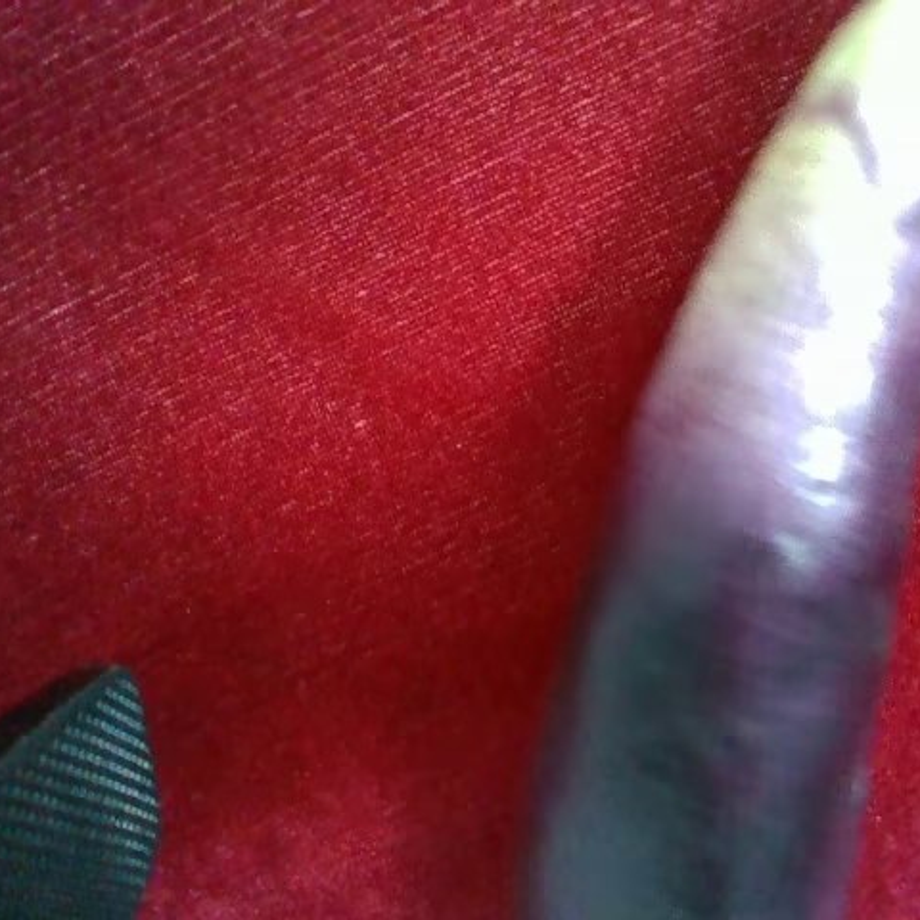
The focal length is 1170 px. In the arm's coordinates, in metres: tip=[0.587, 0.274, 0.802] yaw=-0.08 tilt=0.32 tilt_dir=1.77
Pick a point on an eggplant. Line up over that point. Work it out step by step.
Eggplant: at (821, 441)
Where the gripper would land: (649, 634)
Error right in the image ≈ 0.024 m
Error up in the image ≈ 0.026 m
Image right, in the arm's axes = (cos(yaw), sin(yaw)) = (cos(-0.08), sin(-0.08)) = (0.997, -0.080)
Image up, in the arm's axes = (-sin(yaw), cos(yaw)) = (0.080, 0.997)
Move = error right × image right + error up × image up = 0.024 × (0.997, -0.080) + 0.026 × (0.080, 0.997) = (0.026, 0.024) m
Target = tip + move = (0.587, 0.274) + (0.026, 0.024) = (0.613, 0.298) m
Length of the move = √(0.026² + 0.024²) = 0.035 m
Already lined up (within 0.02 m)? 0.035 ≥ 0.02, so no
